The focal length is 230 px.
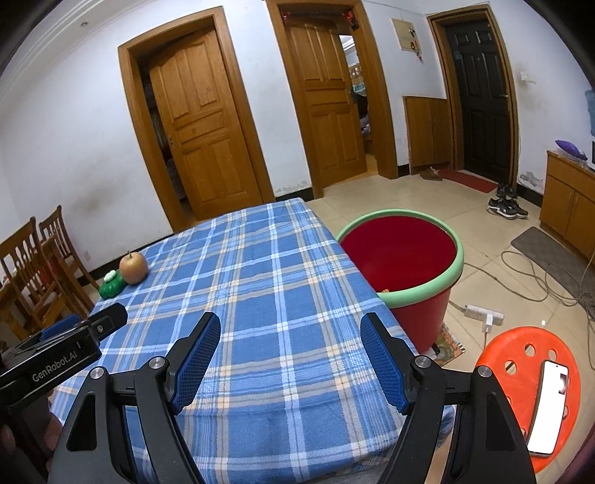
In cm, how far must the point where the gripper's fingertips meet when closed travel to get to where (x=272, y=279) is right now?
20.7

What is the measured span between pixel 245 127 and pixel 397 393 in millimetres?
2007

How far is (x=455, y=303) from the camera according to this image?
791 mm

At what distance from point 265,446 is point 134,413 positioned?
0.529 ft

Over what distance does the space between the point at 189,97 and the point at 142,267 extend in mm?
2028

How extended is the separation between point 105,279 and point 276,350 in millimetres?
450

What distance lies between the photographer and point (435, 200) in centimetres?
159.7

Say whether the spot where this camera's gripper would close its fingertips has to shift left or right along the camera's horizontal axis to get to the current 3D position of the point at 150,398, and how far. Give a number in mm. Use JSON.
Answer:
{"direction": "left", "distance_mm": 47}

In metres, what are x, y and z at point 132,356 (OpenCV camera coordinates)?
(-0.227, 0.144, 0.245)

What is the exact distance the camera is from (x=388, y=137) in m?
1.967

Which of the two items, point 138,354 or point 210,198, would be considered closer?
point 138,354

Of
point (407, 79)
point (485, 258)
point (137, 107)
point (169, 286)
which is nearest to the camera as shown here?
point (169, 286)

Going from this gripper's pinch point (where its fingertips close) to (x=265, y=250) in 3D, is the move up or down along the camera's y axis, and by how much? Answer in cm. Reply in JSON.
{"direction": "up", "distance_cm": 4.4}

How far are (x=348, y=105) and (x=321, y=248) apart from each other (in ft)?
7.956

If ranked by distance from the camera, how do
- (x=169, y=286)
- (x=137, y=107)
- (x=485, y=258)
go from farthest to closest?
(x=137, y=107)
(x=485, y=258)
(x=169, y=286)

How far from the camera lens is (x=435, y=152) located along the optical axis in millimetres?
2084

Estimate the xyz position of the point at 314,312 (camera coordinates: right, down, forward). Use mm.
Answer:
(25, 67, 262)

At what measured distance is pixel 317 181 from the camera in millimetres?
2041

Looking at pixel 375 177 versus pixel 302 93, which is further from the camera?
pixel 375 177

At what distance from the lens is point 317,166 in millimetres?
2014

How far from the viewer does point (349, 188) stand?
2.156 m

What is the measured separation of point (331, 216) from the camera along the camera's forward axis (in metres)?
1.731

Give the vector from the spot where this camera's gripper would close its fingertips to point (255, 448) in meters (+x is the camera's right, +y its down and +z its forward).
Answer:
(-0.032, 0.125, 0.010)

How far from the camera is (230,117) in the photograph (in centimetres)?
173.8

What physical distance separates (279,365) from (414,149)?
8.494ft

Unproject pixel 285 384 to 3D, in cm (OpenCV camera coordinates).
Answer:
(-0.6, 12.2, 19.2)

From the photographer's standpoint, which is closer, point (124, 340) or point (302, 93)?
point (124, 340)
